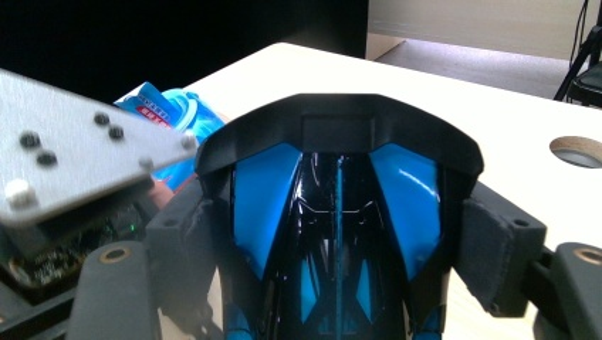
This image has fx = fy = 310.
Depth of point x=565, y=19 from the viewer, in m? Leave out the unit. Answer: 1.136
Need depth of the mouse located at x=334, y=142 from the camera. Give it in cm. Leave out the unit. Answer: 7.2
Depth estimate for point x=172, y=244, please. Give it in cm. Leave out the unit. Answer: 6.2
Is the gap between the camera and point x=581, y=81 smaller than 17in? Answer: no
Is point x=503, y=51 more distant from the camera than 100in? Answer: no
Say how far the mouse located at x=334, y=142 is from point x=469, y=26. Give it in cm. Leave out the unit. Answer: 163.2
